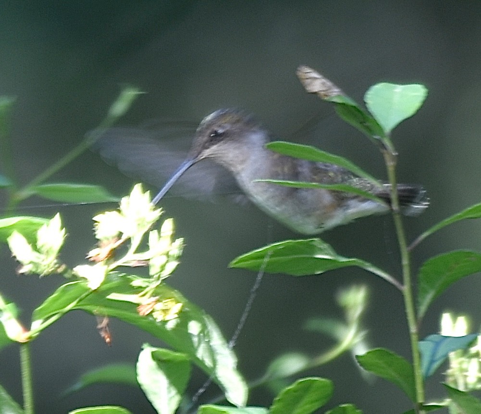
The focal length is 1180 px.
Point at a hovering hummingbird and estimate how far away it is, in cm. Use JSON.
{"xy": [266, 164], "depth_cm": 34.9}
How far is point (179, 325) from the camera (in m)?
0.26
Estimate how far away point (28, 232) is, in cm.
25.2
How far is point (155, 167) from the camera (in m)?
0.35
